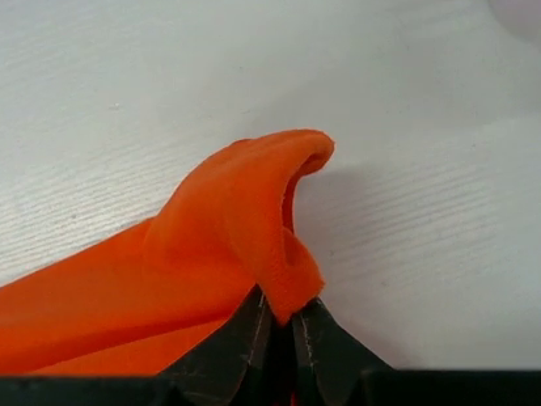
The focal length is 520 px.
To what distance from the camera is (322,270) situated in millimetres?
251

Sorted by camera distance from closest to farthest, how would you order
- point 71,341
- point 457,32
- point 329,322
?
point 329,322, point 71,341, point 457,32

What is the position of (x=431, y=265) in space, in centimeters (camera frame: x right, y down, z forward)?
(7.8, 3.0, 24.8)

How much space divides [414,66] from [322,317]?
0.622 ft

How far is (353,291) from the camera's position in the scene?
0.817 ft

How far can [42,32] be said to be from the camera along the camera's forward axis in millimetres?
279

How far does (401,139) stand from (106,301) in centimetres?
16.3

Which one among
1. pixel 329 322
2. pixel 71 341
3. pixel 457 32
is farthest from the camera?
pixel 457 32

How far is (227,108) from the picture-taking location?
10.47 inches

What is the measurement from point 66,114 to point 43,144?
0.019 meters

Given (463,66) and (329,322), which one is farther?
(463,66)

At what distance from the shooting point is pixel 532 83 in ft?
0.842

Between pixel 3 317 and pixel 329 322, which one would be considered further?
pixel 3 317

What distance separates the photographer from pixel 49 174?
26.7 centimetres

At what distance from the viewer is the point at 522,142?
0.830 feet

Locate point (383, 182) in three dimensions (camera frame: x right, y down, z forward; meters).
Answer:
(0.056, -0.010, 0.255)

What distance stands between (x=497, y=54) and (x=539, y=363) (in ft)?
0.504

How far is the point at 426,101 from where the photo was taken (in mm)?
259

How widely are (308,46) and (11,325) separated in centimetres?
20.1

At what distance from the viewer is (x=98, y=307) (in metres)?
0.244

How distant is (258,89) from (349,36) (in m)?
0.054

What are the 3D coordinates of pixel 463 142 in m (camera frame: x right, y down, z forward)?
(0.096, -0.030, 0.255)

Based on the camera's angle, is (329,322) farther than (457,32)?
No
